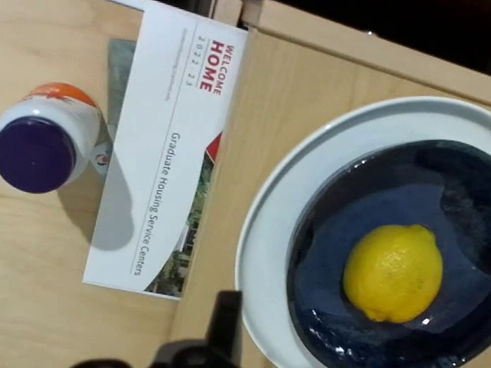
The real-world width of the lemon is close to 7.0 centimetres.
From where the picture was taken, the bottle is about 27.3 centimetres away.
